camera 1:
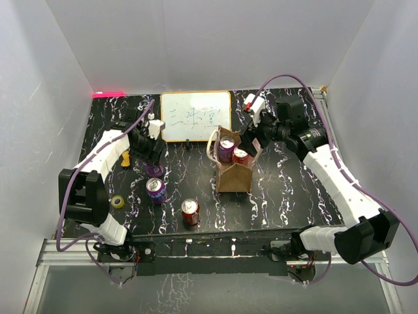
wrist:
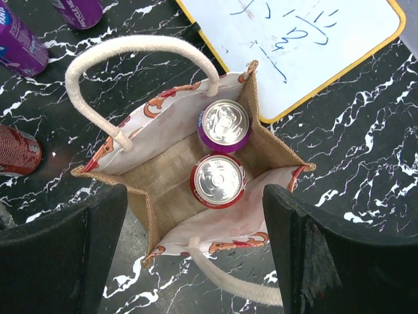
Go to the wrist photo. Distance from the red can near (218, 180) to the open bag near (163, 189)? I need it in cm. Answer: 13.2 cm
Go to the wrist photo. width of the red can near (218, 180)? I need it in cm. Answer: 6.2 cm
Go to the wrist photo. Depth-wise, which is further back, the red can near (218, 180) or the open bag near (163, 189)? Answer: the open bag
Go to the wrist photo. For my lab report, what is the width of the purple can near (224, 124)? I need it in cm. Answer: 6.2 cm
